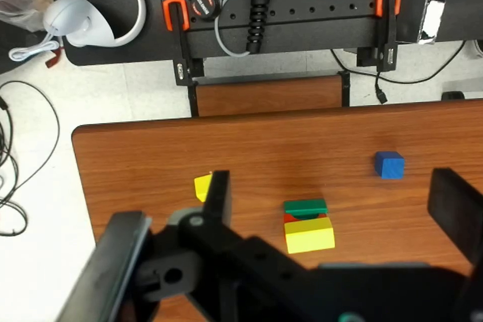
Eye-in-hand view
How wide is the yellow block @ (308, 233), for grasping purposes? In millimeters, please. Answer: 40 mm
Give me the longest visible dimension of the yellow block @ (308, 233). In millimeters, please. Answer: 62 mm
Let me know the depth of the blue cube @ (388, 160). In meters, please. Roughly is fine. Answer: 0.50 m
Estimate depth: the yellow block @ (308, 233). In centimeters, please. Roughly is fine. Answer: 48 cm
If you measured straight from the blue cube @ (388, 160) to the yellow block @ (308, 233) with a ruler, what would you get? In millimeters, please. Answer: 146 mm
